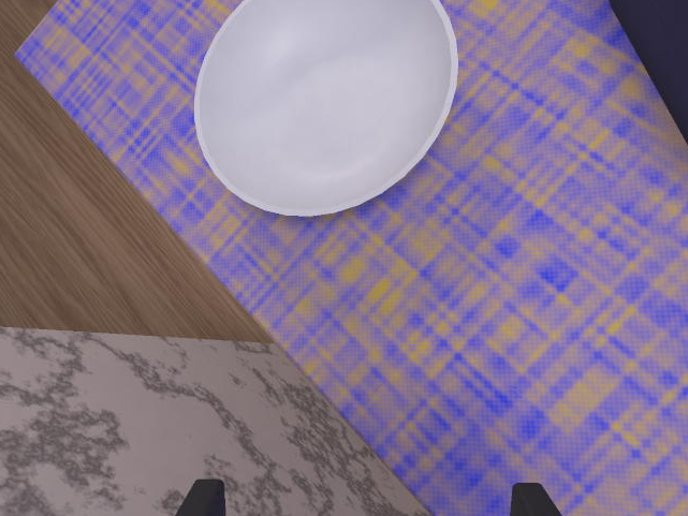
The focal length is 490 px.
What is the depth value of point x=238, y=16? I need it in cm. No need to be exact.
26 cm
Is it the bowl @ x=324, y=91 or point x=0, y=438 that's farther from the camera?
Point x=0, y=438
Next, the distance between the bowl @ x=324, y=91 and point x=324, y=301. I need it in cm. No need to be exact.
11 cm
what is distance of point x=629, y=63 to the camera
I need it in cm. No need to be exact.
23 cm
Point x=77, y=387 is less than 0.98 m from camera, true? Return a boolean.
True
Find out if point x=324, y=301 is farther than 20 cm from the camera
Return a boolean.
True
